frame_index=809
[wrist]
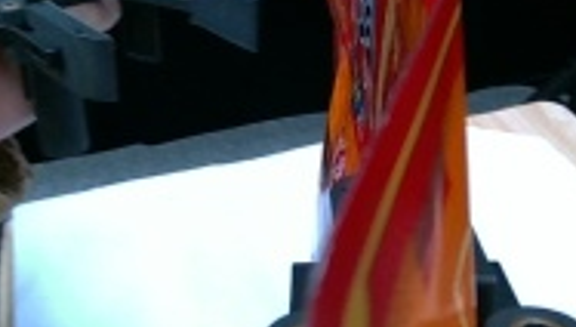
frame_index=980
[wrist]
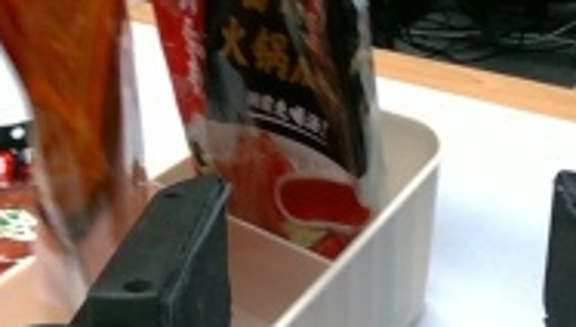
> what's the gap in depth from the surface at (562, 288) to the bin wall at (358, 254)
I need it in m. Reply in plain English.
With the surface at (562, 288) set to zero depth, the bin wall at (358, 254) sits at 0.13 metres.
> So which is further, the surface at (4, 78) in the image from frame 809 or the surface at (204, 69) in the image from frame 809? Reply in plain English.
Of the two, the surface at (4, 78) in the image from frame 809 and the surface at (204, 69) in the image from frame 809, the farther is the surface at (204, 69) in the image from frame 809.
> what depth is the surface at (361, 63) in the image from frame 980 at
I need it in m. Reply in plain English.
The z-distance from the camera to the surface at (361, 63) in the image from frame 980 is 0.21 metres.
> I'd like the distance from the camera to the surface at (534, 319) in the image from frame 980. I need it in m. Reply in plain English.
Along the camera's viewing axis, the surface at (534, 319) in the image from frame 980 is 0.30 metres out.
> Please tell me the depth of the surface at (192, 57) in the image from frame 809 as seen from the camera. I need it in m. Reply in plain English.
The estimated depth of the surface at (192, 57) in the image from frame 809 from the camera is 1.30 metres.
